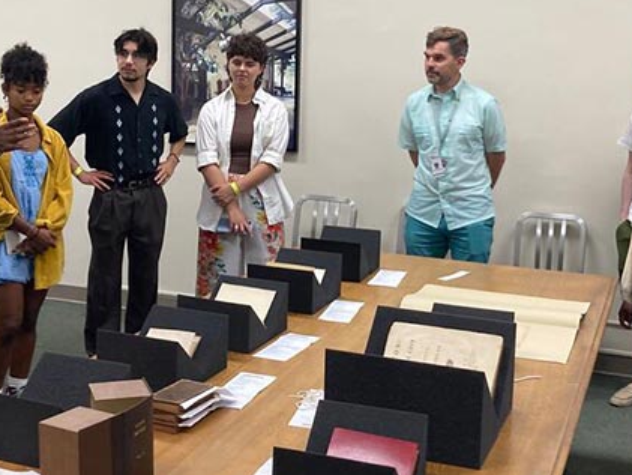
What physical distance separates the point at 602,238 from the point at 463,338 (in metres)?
3.00

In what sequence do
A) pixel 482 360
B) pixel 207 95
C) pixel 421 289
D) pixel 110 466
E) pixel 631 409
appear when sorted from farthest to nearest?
pixel 207 95
pixel 631 409
pixel 421 289
pixel 482 360
pixel 110 466

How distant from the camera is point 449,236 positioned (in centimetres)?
499

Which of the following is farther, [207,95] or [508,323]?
[207,95]

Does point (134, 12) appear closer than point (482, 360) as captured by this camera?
No

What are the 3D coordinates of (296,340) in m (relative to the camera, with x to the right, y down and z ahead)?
(-0.06, 0.29, 2.92)

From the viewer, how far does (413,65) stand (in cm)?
537

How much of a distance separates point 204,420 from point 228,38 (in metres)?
3.68

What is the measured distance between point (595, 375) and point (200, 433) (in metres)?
3.41

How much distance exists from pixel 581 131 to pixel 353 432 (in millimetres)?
3539

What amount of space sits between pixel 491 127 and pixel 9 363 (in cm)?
240

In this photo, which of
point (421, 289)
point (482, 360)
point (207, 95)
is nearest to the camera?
point (482, 360)

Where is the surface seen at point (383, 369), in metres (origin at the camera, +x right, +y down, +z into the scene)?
(0.14, 0.28, 2.16)

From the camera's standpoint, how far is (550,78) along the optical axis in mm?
5142

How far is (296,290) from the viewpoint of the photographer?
127 inches

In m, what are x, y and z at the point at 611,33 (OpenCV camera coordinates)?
(1.43, -0.99, 5.02)

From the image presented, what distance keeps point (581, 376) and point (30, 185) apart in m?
2.30

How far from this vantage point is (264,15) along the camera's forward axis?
5.57 meters

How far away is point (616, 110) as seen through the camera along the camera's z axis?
5058 millimetres

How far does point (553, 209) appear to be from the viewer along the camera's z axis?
5.23 metres

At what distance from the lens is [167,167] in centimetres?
464

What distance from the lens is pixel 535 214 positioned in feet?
17.1

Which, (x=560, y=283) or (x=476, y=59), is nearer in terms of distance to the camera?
(x=560, y=283)
